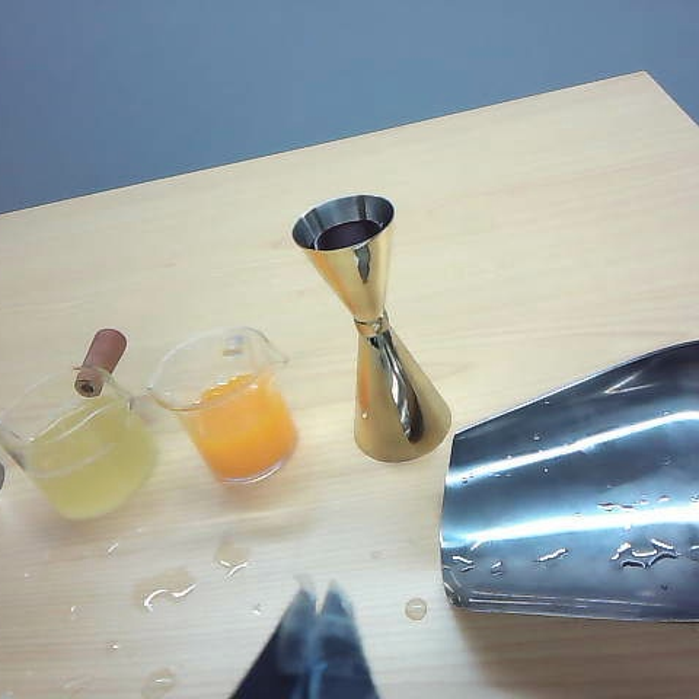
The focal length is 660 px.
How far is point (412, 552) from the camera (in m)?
0.291
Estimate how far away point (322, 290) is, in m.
0.469
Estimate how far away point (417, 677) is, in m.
0.250
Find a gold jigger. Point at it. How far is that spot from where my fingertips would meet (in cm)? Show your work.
Where the fingertips would meet: at (320, 605), depth ~ 9.6 cm
Gold jigger: at (401, 414), depth ~ 32.4 cm
Forward = object depth - fingertip depth = 32.4 - 9.6 = 22.8 cm
Right of the fingertips ~ 1.8 cm
Down from the fingertips ~ -0.4 cm
Total distance = sqrt(forward**2 + right**2 + down**2) = sqrt(22.8**2 + 1.8**2 + (-0.4)**2) = 22.9 cm
